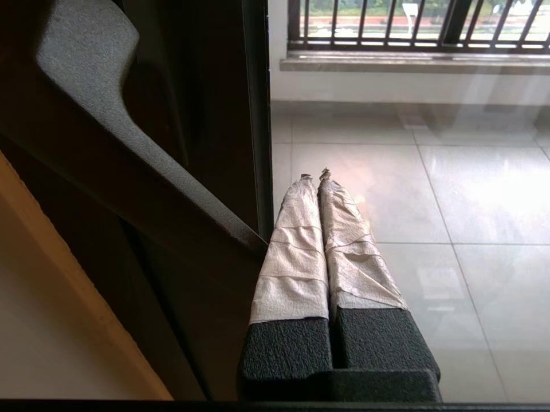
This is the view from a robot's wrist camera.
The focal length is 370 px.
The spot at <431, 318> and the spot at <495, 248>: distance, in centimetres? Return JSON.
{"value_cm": 45.0}
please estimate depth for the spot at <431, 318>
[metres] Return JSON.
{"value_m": 1.276}
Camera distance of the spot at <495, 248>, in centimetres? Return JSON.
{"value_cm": 146.7}
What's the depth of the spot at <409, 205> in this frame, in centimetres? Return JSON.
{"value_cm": 167.9}
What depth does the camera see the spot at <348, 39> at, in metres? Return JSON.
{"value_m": 2.097}
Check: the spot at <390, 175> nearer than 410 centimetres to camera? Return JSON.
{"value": true}
